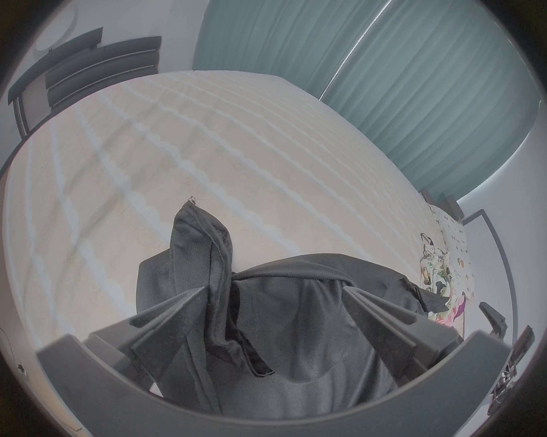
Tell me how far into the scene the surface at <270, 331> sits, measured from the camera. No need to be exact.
11 centimeters.
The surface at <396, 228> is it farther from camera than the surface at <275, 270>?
Yes.
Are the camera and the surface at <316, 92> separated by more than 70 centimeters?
Yes.
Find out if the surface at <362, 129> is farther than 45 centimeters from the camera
Yes.
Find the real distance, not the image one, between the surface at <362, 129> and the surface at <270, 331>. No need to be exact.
152 centimeters.
